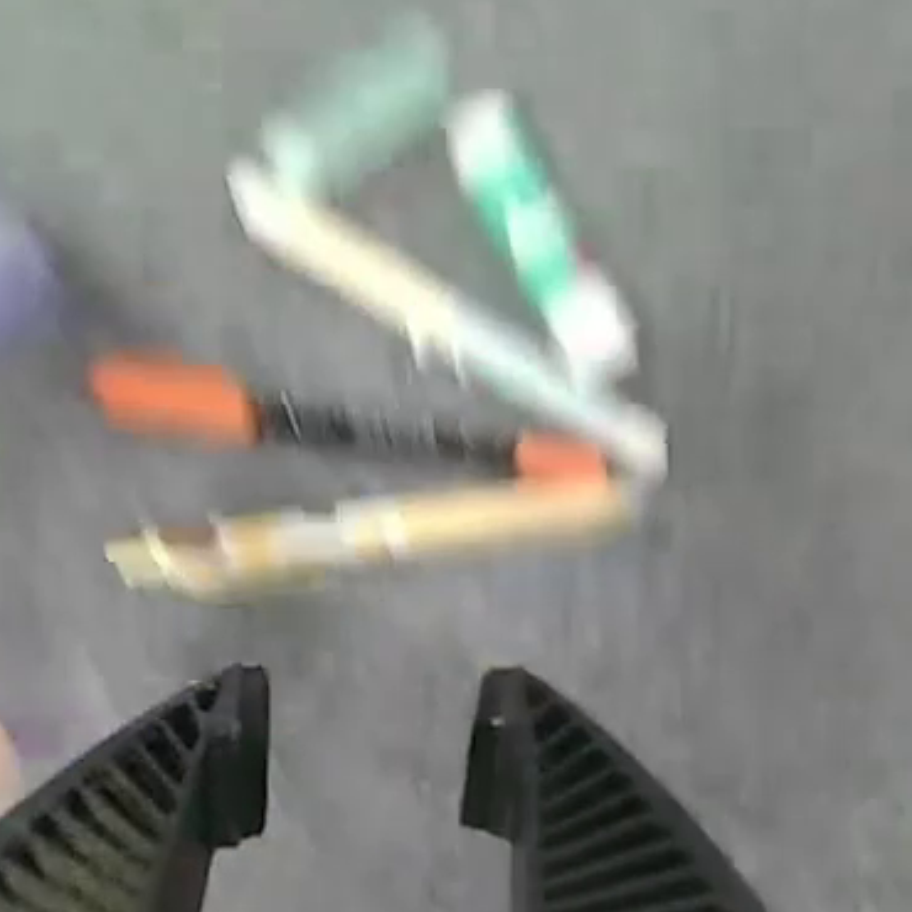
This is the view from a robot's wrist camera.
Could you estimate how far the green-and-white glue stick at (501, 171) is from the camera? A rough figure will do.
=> about 34 cm
